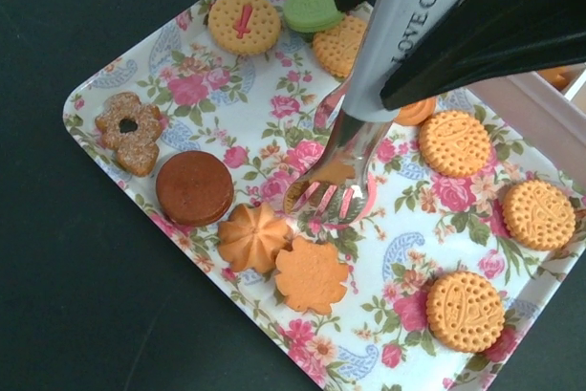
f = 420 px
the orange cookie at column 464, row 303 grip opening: 1.9 inches.
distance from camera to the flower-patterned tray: 10.8 inches.
